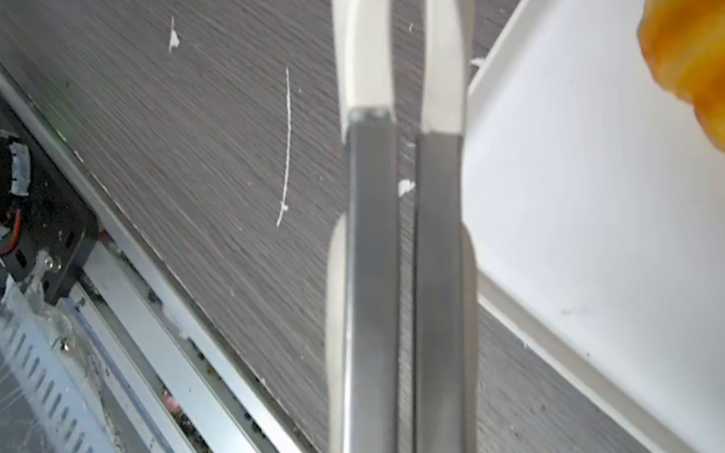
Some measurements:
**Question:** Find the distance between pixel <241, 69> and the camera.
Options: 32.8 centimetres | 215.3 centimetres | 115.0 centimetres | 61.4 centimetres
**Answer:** 32.8 centimetres

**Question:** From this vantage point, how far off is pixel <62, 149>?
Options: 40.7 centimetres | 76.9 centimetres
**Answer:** 40.7 centimetres

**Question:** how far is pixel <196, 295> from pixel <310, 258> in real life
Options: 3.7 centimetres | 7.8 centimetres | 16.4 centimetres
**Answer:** 7.8 centimetres

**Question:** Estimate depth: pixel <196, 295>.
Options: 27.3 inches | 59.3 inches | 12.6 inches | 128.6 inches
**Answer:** 12.6 inches

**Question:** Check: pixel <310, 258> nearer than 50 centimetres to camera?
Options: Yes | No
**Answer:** Yes

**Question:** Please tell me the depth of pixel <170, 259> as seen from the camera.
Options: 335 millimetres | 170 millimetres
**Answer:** 335 millimetres

